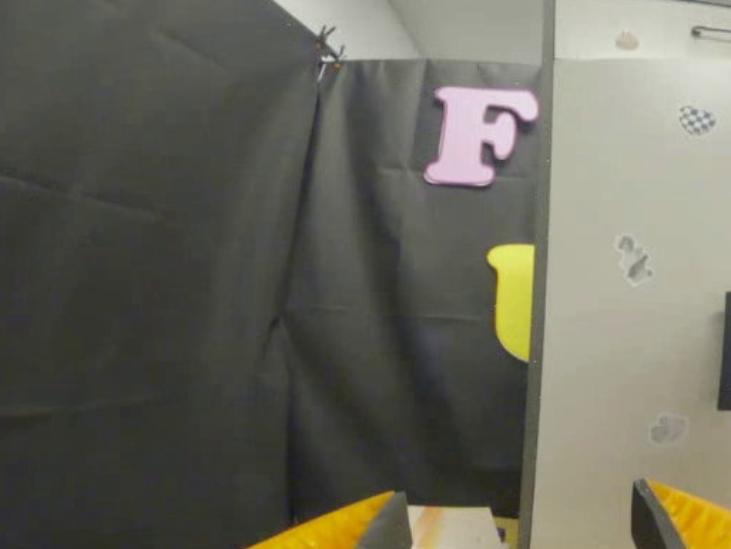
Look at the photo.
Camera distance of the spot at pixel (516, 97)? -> about 107.2 centimeters
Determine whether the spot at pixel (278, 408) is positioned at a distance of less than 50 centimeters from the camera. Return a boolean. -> false
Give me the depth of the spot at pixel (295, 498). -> about 114.1 centimeters
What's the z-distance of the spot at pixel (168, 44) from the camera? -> about 83.2 centimeters
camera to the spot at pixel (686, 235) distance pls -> about 43.7 centimeters
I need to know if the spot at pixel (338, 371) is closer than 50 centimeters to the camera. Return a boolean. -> false
